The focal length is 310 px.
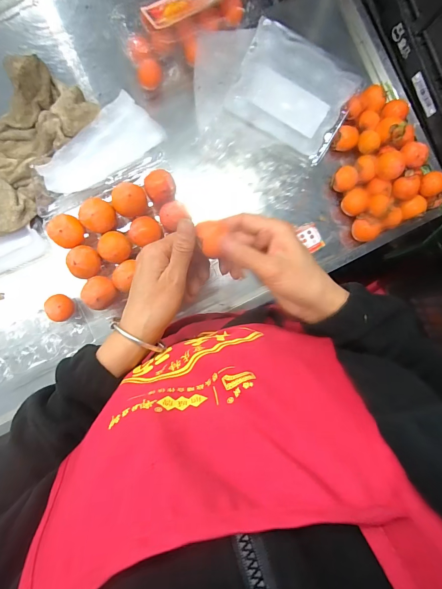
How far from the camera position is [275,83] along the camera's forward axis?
20.76 inches

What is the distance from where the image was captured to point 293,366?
24.0cm

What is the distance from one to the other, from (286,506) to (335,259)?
474 millimetres

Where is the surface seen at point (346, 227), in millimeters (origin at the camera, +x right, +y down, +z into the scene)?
(222, -119, 552)

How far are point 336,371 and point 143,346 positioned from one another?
0.180 m

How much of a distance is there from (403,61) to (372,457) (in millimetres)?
717

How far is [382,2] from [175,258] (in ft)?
2.210

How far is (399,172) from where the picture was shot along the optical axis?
1.775 feet

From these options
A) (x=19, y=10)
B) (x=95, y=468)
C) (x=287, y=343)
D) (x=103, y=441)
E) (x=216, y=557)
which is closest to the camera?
(x=216, y=557)

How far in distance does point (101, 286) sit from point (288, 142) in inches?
15.71

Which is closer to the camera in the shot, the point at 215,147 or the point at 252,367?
the point at 252,367

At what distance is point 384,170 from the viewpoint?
1.746ft

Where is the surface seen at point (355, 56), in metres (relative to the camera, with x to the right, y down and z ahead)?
(0.272, -0.480, 0.628)

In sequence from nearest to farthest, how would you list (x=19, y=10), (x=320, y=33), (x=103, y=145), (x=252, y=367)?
1. (x=252, y=367)
2. (x=103, y=145)
3. (x=19, y=10)
4. (x=320, y=33)

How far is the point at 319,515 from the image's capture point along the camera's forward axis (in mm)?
143

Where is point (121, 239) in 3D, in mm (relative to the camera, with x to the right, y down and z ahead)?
(-134, -74, 417)

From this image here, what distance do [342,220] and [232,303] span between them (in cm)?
24.8

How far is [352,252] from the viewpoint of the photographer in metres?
0.546

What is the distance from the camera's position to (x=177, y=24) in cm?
51.0

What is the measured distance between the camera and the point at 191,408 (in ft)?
0.732

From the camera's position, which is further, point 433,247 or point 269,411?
point 433,247

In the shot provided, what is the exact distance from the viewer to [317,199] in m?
0.556

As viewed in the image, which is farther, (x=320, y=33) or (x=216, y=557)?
(x=320, y=33)
